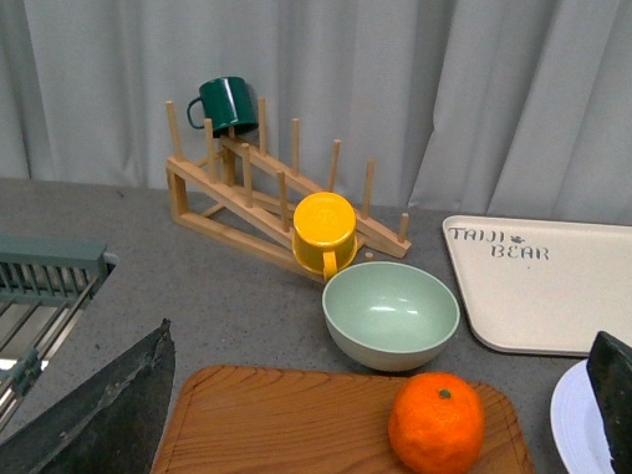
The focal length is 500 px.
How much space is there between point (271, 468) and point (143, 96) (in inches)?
22.27

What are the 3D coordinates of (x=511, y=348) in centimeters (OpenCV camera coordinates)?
(20.3, 11.6, 50.4)

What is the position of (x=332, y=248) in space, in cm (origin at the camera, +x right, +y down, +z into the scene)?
(1.8, 1.2, 52.0)

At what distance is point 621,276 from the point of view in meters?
0.650

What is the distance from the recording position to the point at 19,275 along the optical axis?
0.655 m

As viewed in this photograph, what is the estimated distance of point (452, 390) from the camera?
365 mm

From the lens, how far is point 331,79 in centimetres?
69.2

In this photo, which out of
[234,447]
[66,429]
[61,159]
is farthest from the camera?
[61,159]

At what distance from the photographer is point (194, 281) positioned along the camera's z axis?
59.8 centimetres

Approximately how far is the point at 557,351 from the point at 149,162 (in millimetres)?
626

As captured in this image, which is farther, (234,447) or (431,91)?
(431,91)

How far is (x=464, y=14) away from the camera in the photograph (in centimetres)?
61.7

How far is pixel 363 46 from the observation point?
655 mm

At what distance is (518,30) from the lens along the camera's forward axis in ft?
2.117

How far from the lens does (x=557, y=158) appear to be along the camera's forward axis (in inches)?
27.91

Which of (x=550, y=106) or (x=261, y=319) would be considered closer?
(x=261, y=319)

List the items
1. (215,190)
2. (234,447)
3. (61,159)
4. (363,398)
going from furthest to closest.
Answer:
(61,159)
(215,190)
(363,398)
(234,447)

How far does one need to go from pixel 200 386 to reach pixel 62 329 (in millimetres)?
223

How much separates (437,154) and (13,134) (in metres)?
0.645

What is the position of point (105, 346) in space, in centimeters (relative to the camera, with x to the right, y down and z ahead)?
(-21.1, 11.0, 49.9)

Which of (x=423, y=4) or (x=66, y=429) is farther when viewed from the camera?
(x=423, y=4)

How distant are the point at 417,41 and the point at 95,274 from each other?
1.690 ft

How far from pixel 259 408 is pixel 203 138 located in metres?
0.443
